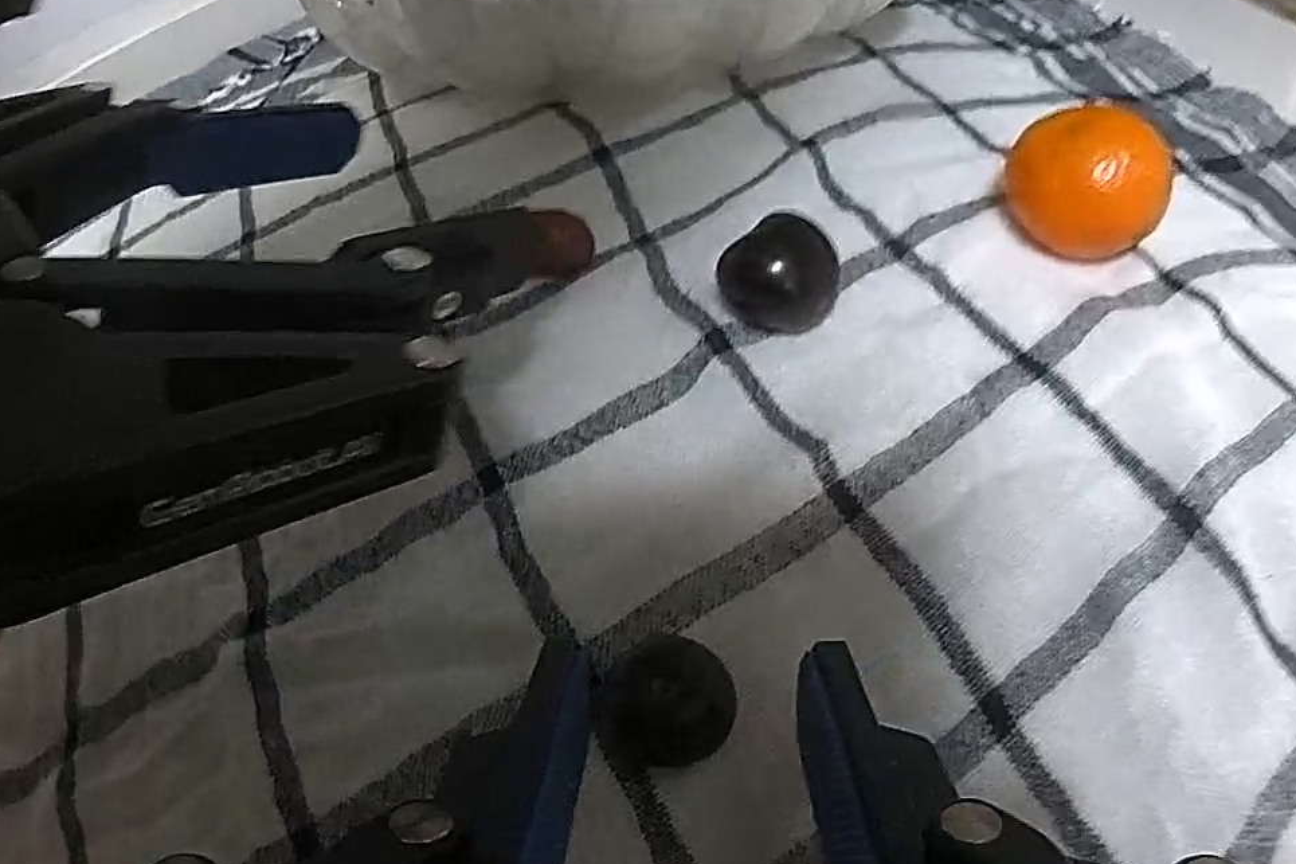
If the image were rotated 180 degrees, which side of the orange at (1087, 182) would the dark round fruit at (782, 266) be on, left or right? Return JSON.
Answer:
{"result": "right"}
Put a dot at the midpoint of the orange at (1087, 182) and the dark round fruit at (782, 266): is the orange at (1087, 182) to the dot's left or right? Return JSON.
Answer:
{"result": "right"}
